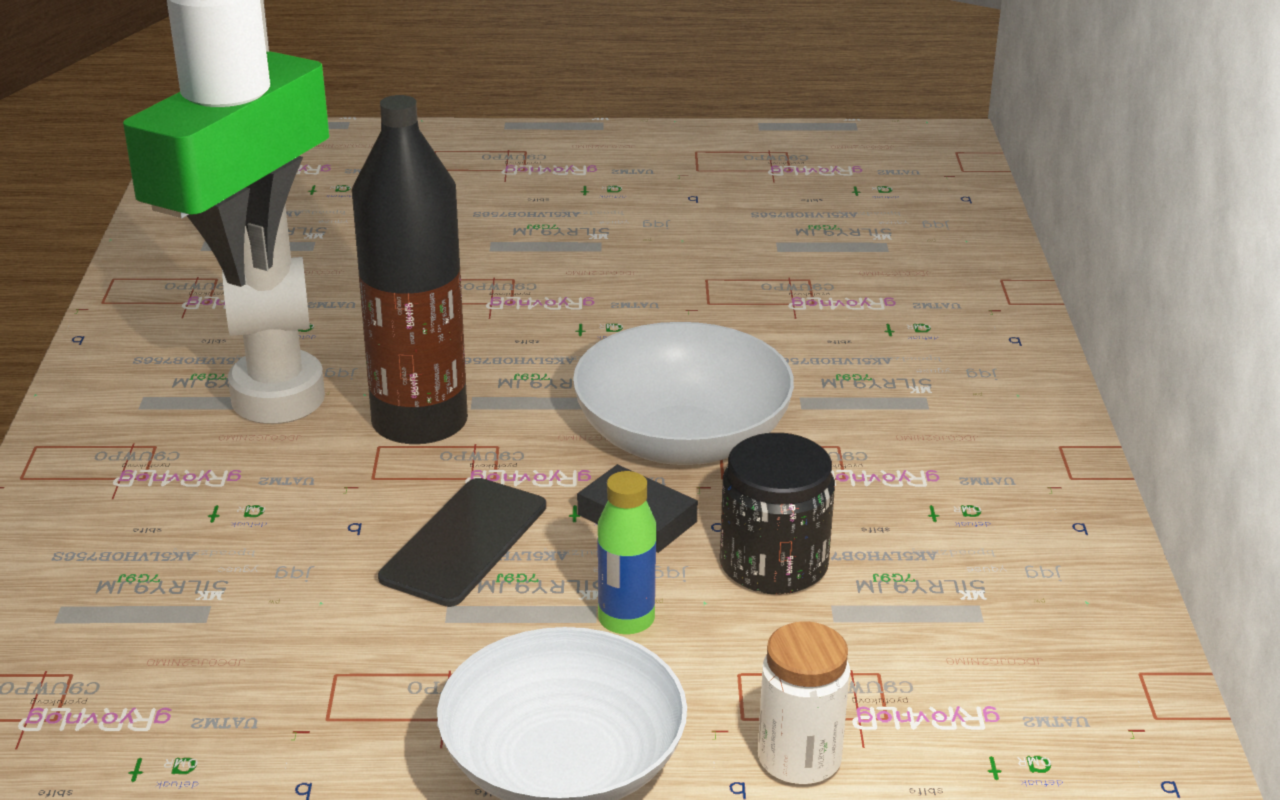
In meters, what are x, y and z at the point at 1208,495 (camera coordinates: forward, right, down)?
(1.428, 0.435, 0.073)

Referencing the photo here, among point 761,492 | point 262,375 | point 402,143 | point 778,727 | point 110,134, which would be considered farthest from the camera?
point 110,134

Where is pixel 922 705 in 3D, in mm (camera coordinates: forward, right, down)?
(1385, 210, 227)

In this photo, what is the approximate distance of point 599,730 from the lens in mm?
1354

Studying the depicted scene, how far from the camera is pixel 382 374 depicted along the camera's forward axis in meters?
1.64

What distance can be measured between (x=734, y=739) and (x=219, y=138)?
563 millimetres

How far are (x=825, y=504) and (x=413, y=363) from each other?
39.6cm

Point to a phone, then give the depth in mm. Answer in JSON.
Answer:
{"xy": [462, 542], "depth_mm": 1534}

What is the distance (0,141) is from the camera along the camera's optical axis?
4182 mm

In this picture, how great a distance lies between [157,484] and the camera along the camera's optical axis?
5.294ft

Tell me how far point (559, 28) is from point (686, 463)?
3329 mm

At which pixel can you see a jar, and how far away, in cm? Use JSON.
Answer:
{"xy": [777, 513], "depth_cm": 144.3}

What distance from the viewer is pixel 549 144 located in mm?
2194

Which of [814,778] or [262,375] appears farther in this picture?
[262,375]

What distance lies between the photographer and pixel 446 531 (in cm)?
154.6

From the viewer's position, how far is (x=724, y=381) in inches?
67.98

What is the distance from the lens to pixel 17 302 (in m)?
3.58

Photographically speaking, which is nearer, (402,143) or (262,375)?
(402,143)

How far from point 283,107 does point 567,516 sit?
1.685ft
